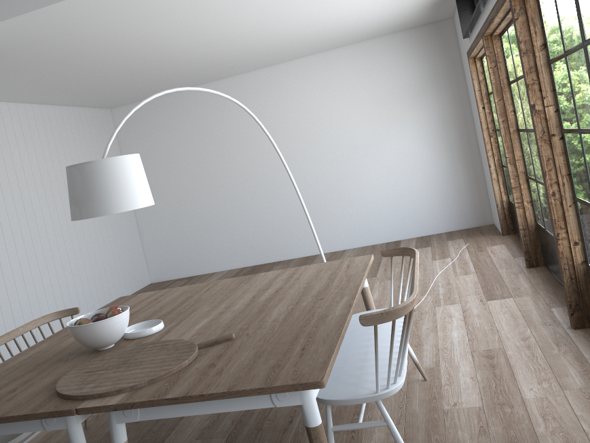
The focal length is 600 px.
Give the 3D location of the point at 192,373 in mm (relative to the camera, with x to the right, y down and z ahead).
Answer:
(-391, 580, 2298)

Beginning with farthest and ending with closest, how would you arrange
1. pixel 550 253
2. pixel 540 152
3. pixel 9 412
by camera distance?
pixel 550 253
pixel 540 152
pixel 9 412

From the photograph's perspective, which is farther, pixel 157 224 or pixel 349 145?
pixel 157 224

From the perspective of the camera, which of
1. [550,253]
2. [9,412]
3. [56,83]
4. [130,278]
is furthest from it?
[130,278]

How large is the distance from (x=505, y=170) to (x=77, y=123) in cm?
569

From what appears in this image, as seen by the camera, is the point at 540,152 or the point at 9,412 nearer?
the point at 9,412

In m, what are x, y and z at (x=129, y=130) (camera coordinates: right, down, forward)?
(-2.60, -1.42, 9.25)

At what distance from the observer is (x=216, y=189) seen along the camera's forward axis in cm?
910

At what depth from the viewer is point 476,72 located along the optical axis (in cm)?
722

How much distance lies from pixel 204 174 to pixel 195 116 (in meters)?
0.88

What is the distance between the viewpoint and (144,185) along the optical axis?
3.17m

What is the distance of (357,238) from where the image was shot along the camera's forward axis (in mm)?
8770

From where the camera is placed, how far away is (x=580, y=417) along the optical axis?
9.55 feet

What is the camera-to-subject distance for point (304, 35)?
7018 millimetres

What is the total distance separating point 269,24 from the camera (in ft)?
19.8

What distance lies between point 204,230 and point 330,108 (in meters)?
2.69

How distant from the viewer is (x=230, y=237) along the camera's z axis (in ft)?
30.1

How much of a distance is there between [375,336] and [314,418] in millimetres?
487

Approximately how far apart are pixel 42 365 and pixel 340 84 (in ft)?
21.2

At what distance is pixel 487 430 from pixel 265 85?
21.7 ft

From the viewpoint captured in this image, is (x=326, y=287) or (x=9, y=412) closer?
(x=9, y=412)

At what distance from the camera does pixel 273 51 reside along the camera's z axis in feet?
25.0

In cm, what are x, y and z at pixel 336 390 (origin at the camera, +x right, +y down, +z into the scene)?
(18, 72, 262)
